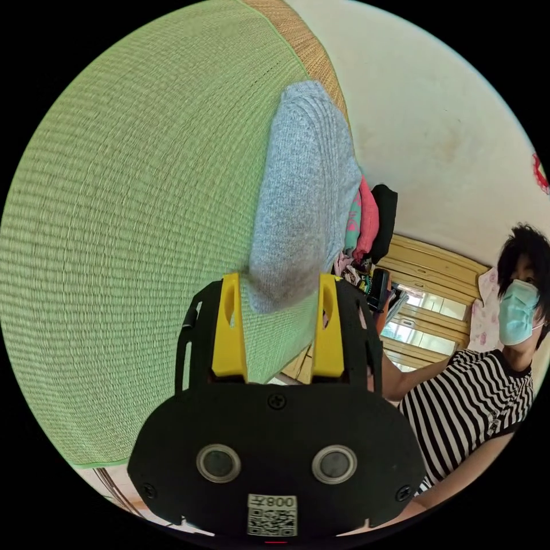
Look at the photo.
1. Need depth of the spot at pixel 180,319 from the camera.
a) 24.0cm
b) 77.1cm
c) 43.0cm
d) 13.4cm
d
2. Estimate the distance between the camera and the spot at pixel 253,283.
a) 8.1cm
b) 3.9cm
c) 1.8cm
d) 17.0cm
d
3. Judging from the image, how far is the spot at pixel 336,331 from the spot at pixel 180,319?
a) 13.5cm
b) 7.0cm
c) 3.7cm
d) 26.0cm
a
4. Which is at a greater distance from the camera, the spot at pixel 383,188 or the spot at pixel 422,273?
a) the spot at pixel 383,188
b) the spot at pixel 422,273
b
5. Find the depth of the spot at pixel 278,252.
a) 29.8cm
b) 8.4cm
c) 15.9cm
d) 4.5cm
c
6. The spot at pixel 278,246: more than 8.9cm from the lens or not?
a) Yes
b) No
a
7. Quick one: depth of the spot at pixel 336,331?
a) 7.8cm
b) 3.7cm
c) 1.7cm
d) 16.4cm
a
